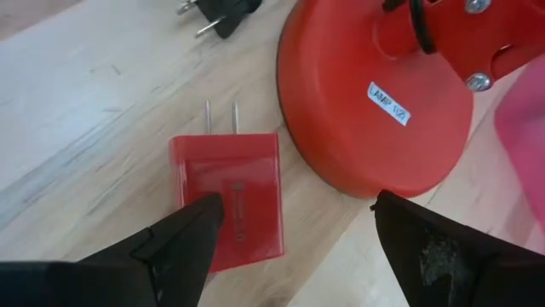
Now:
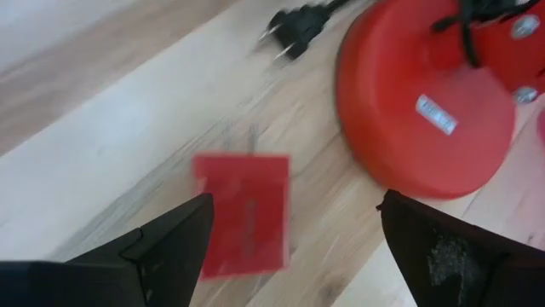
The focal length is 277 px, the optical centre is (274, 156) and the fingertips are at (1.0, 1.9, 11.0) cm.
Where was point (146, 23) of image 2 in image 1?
out of view
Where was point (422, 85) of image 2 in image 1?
[372, 72]
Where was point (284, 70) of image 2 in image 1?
[215, 49]
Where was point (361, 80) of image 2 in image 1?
[303, 63]
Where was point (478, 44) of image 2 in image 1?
[431, 23]
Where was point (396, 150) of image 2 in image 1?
[344, 143]
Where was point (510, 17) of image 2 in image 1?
out of view
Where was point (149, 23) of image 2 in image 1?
out of view
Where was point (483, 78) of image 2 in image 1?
[437, 65]
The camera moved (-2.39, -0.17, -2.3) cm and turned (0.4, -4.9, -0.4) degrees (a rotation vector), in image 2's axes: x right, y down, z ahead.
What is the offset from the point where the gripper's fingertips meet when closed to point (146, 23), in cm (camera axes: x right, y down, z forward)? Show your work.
In image 1: out of view, so can't triangulate
Estimated depth ≈ 14.1 cm
Right of the camera = (x - centre x) × depth / focal length = (146 - 274) × 14.1 / 277 = -6.5 cm
Down from the camera = (y - centre y) × depth / focal length = (23 - 156) × 14.1 / 277 = -6.8 cm
From the fingertips = (right, down, depth) - fingertips = (-6.5, -6.8, 14.1) - (1.0, 1.9, 11.0) = (-7.5, -8.7, 3.1) cm
Between the fingers? no
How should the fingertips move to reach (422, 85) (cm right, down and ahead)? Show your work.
In image 1: (372, 72)
Lens distortion: small
With the camera's turn undone = (372, 72) rotated by (-0.4, 4.9, 0.4) degrees = (400, 72)
Shift in x = 400 - 422 = -22 px
Pixels from centre = 400 - 274 = 126 px
Depth = (focal length × move right - pixels from centre × move ahead) / shift = (277 × (-2.39) - 126 × (-2.3)) / (-22) = (-662.03 - (-289.8)) / (-22) = -372.23 / (-22) = 16.9 cm
Right of the camera ≈ 9.2 cm
Down from the camera ≈ -4.3 cm
From the fingertips = (right, down, depth) - fingertips = (9.2, -4.3, 16.9) - (1.0, 1.9, 11.0) = (8.2, -6.2, 5.9) cm
Between the fingers? no
